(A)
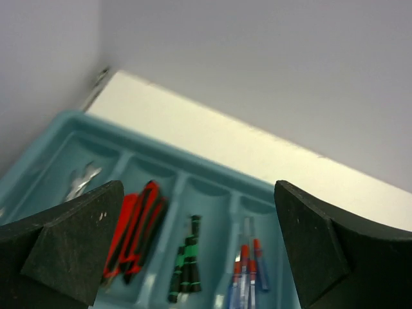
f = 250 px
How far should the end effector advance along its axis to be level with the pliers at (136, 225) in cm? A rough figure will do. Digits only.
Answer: 10
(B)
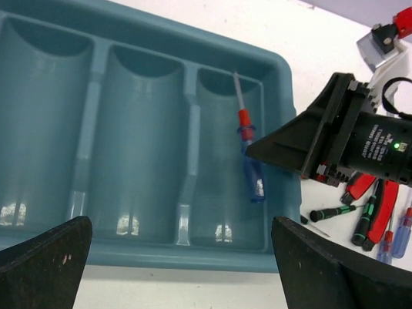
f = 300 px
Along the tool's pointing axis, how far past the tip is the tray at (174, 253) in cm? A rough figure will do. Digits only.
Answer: 6
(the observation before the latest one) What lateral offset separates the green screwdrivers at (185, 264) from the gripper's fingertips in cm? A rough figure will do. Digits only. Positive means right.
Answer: -3
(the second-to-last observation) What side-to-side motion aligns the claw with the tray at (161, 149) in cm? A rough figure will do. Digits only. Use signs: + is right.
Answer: -8
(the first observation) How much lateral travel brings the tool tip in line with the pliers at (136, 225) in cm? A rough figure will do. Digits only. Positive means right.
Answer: -12
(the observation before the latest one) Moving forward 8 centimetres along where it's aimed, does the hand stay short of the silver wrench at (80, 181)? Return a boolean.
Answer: True
